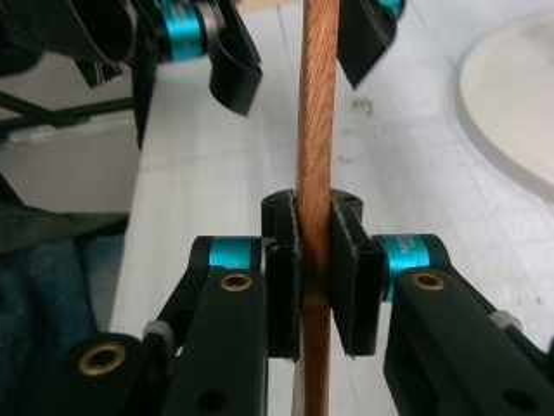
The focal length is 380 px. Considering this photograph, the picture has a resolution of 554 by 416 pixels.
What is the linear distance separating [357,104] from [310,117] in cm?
20.5

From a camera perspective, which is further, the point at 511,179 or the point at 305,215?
the point at 511,179

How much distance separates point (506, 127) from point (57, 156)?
4.723 feet

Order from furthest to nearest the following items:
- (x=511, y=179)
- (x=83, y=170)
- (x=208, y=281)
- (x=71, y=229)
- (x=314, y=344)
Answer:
(x=83, y=170) → (x=71, y=229) → (x=511, y=179) → (x=314, y=344) → (x=208, y=281)

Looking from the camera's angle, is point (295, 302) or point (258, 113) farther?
point (258, 113)

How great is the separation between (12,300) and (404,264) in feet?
0.911

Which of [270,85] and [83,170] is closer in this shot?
[270,85]

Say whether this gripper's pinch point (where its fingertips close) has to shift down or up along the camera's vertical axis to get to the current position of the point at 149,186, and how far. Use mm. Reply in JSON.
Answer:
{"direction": "up", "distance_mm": 21}

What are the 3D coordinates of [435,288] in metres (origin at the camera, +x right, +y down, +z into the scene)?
(0.028, 0.014, 0.067)

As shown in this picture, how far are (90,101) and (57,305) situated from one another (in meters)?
1.428

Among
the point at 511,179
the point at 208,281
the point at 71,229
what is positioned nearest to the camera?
the point at 208,281

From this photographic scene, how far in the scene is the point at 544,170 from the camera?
0.210m

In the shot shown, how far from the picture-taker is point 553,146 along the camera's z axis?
220mm

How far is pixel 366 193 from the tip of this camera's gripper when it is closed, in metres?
0.129

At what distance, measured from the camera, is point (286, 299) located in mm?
77

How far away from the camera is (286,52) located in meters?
0.337

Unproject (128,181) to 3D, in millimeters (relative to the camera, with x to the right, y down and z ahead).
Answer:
(-476, -86, 1198)

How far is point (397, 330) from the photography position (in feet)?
0.235

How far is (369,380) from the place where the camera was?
17.0cm

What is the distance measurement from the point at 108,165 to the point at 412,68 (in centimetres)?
117.6

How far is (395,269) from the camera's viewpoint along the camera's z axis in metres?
0.077

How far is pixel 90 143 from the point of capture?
1342 millimetres

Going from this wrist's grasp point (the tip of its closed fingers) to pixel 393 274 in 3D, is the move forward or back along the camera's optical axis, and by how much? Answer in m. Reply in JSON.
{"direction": "back", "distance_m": 0.036}

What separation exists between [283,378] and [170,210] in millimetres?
128

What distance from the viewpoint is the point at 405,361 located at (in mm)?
70

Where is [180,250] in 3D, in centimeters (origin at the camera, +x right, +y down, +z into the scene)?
(-5.8, 2.6, 22.6)

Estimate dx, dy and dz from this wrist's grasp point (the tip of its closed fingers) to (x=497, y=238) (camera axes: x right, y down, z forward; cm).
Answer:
(11.1, 1.0, 9.0)
